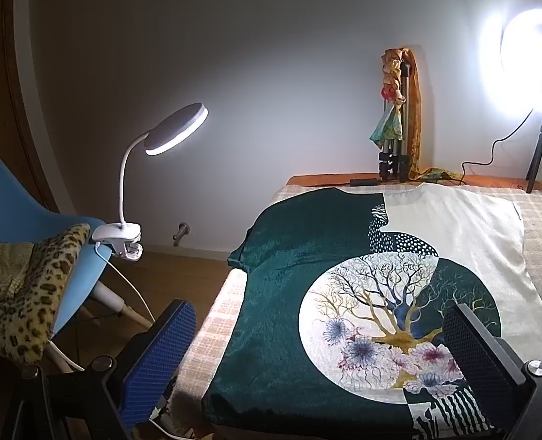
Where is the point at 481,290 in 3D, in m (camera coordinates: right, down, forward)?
(0.315, 0.112, 0.364)

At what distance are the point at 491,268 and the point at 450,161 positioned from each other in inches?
15.41

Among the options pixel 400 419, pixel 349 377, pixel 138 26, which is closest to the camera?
pixel 400 419

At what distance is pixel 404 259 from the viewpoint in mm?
467

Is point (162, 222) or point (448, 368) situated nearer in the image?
point (448, 368)

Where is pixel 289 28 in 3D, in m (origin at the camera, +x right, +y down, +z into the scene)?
(0.030, -0.478, 0.638)

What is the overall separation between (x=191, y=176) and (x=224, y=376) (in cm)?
74.4

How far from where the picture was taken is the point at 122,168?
484 mm

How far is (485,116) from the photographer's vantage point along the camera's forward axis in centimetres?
57.8

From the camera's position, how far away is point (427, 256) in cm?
45.7

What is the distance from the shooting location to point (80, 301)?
0.47 metres

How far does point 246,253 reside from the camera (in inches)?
22.44

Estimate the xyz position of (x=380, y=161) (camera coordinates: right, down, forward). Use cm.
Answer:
(27.0, -14.8, 69.9)

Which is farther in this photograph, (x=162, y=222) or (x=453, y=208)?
(x=162, y=222)

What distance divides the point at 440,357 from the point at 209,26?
892 millimetres

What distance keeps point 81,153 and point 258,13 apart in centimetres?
94.7

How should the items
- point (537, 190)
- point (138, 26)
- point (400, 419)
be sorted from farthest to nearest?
point (138, 26), point (537, 190), point (400, 419)

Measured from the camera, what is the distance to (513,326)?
29.2 centimetres

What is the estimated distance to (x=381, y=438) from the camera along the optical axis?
0.25m

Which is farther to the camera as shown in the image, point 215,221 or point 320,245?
point 215,221

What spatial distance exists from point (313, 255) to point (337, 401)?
0.908 feet

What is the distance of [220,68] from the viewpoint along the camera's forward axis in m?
0.75

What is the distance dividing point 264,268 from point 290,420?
0.908 feet
